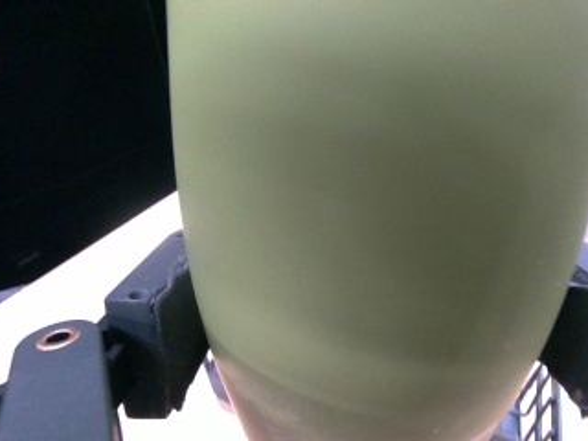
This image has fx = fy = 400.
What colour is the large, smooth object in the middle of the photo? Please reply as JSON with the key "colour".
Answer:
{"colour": "green"}
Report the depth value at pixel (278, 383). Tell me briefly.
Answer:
The camera is separated from pixel (278, 383) by 6.6cm.
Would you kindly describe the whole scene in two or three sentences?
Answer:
A smooth, rounded object, mostly pale green, fills much of the view, with dark gripper jaws on either side of it. Behind it is a bright white surface, with a very dark area at the upper left. Part of a dark grid-like object shows at the lower right.
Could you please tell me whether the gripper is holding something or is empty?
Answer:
Holding something
